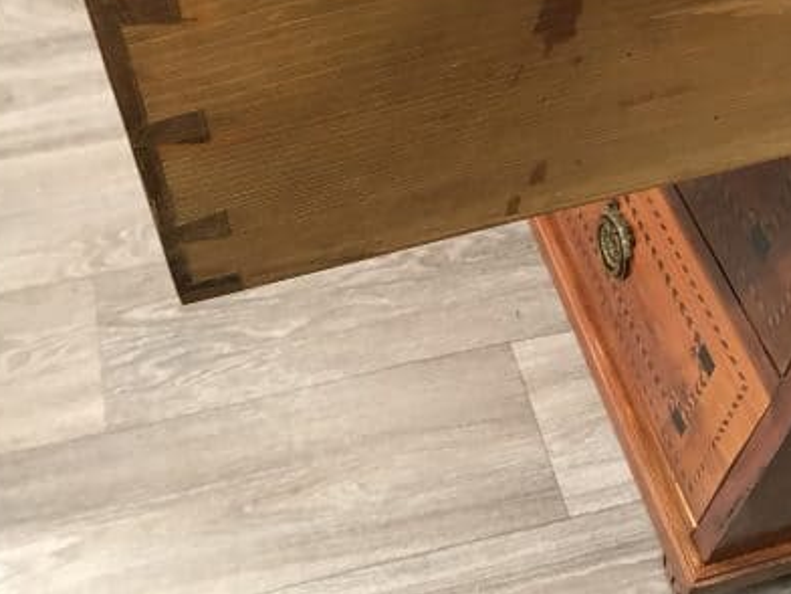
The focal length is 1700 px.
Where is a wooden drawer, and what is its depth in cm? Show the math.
Location: (674, 336)
Edge pixels: (618, 203), (723, 477)
Span in pixels = √((723 - 618)² + (477 - 203)²) = 293 px
Real span ≈ 25.0 cm
Depth = focal length · real span / span in pixels = 1700 · 25.0 / 293 = 145.1 cm
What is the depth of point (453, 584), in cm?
154.1
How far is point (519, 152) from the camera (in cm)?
99.1
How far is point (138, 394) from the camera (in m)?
1.658
